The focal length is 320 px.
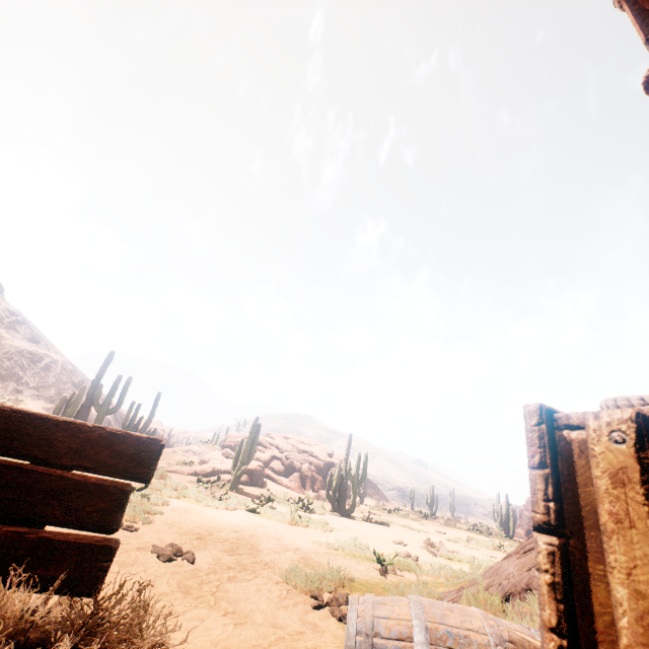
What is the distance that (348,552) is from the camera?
23.3 ft

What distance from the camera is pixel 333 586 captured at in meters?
4.13

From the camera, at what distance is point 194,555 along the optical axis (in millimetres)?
4594

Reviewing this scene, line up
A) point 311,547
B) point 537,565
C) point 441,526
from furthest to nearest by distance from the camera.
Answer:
point 441,526, point 311,547, point 537,565

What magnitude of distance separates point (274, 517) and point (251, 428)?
278 inches

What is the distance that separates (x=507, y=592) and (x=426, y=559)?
5735 millimetres

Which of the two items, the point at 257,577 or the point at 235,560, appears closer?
the point at 257,577

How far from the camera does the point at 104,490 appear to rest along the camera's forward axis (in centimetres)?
140

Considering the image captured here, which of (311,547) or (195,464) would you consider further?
(195,464)

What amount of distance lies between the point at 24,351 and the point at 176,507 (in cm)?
4715

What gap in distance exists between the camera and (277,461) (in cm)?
2750

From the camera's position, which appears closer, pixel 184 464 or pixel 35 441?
pixel 35 441

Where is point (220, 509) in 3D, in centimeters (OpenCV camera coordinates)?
(-302, 537, 942)

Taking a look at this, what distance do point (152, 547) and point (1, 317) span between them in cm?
5924

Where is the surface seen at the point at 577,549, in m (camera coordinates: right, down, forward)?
(0.54, 0.48, 0.69)

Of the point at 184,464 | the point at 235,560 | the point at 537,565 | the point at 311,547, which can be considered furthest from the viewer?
the point at 184,464

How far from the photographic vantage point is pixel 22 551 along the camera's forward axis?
1.26m

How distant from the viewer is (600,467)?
0.67 meters

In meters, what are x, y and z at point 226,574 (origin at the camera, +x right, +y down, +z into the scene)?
(-1.22, 3.11, 4.04)

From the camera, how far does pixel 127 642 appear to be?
1387 mm

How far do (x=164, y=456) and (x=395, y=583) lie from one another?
1044 inches

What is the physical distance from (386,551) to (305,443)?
974 inches

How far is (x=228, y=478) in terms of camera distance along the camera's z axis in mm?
20172
